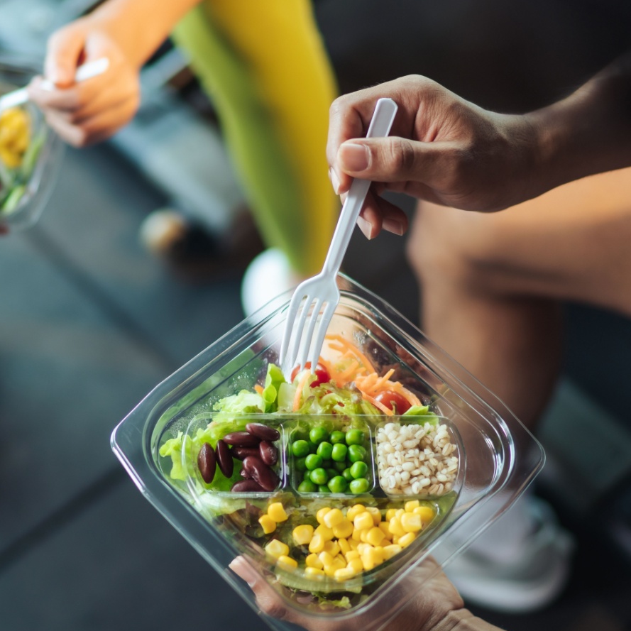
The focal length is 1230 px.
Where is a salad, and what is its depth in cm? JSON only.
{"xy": [322, 473], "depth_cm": 65.3}
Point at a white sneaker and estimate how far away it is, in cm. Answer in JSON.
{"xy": [518, 571], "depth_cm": 106.0}
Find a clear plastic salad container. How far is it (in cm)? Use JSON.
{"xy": [329, 466], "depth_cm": 65.9}
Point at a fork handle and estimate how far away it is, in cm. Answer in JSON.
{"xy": [358, 189], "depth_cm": 63.3}
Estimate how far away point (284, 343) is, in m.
0.669
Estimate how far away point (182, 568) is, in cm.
112.6
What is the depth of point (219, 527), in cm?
65.7
